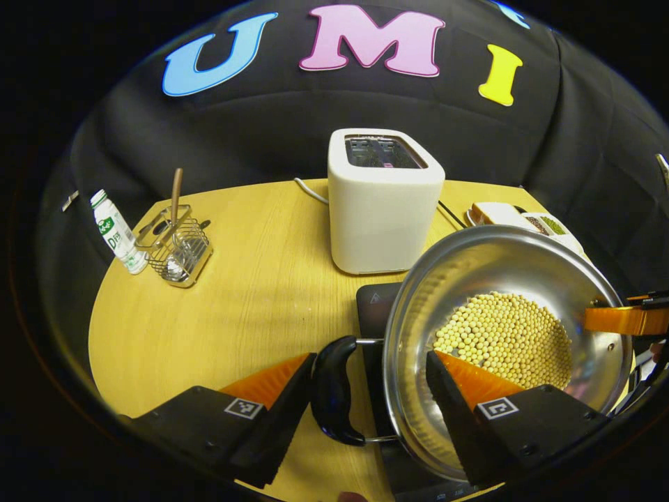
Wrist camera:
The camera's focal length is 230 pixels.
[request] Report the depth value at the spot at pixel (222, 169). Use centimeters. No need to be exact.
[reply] 58 cm
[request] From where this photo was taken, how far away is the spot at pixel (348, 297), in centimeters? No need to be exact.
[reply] 28 cm
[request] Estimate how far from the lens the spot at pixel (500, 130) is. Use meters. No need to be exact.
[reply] 0.50 m
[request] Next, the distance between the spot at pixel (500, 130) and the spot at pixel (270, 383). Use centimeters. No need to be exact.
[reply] 90 cm
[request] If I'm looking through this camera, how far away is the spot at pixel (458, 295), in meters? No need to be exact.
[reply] 0.19 m
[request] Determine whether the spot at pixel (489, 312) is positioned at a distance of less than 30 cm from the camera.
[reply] yes
